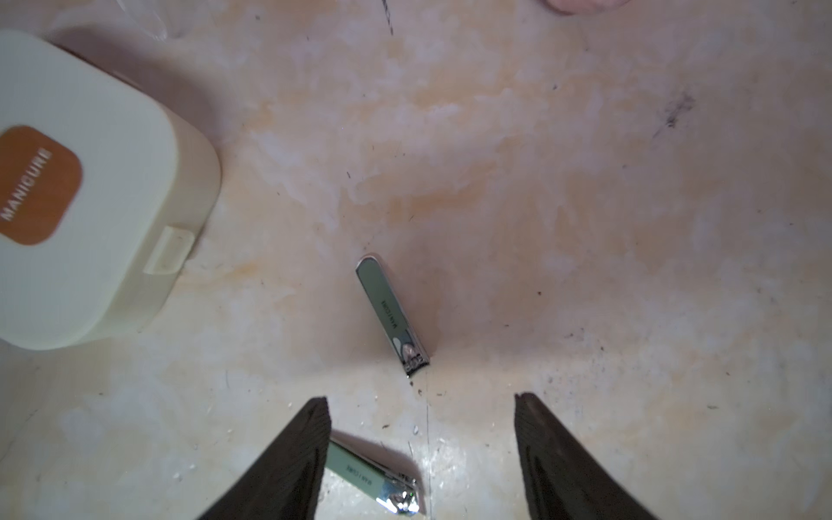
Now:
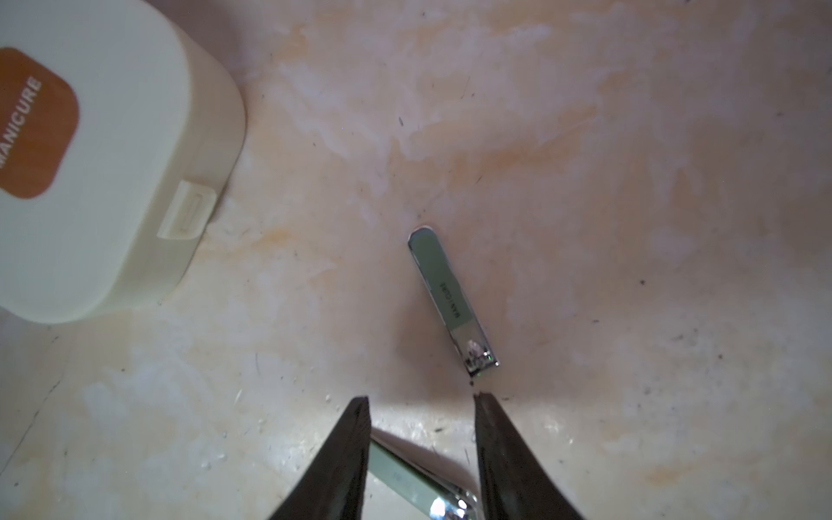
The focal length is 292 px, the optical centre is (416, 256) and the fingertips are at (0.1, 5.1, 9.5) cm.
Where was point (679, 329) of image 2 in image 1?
[569, 328]
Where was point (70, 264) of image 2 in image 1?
[66, 297]
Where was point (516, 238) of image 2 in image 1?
[442, 263]
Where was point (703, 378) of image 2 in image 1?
[591, 366]
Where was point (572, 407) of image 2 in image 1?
[493, 397]
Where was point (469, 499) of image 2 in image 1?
[414, 485]
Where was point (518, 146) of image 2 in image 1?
[440, 192]
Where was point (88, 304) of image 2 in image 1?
[81, 331]
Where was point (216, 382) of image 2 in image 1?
[189, 399]
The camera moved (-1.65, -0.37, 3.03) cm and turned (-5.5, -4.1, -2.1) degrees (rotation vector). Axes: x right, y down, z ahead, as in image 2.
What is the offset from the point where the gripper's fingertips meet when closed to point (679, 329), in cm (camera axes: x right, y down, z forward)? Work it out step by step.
Same point in image 1: (569, 328)
Lens distortion: small
Without the rotation = (569, 328) rotated by (5.5, 4.1, 2.1) degrees = (591, 307)
Parallax in x = 591 - 679 = -88 px
Pixels from centre = 591 - 416 = 175 px
Depth = (focal length * move right - pixels from centre * move ahead) / parallax = (292 * (-1.65) - 175 * 3.03) / (-88) = (-481.8 - 530.25) / (-88) = -1012.05 / (-88) = 11.5 cm
Right of the camera ~ 10.4 cm
Down from the camera ~ 2.7 cm
From the fingertips = (right, down, depth) - fingertips = (10.4, 2.7, 11.5) - (0.1, 5.1, 9.5) = (10.3, -2.4, 2.0) cm
Would closing now pinch that exact spot? no
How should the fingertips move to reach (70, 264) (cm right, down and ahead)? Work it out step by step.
Same point in image 1: (66, 297)
Lens distortion: small
Without the rotation = (66, 297) rotated by (5.5, 4.1, 2.1) degrees = (114, 255)
Parallax in x = 114 - 70 = 44 px
Pixels from centre = 114 - 416 = -302 px
Depth = (focal length * move right - pixels from centre * move ahead) / parallax = (292 * (-1.65) - (-302) * 3.03) / 44 = (-481.8 - (-915.06)) / 44 = 433.26 / 44 = 9.8 cm
Right of the camera = (x - centre x) * depth / focal length = (70 - 416) * 9.8 / 292 = -11.6 cm
Down from the camera = (y - centre y) * depth / focal length = (264 - 256) * 9.8 / 292 = 0.3 cm
From the fingertips = (right, down, depth) - fingertips = (-11.6, 0.3, 9.8) - (0.1, 5.1, 9.5) = (-11.7, -4.8, 0.3) cm
Would closing now pinch that exact spot? no
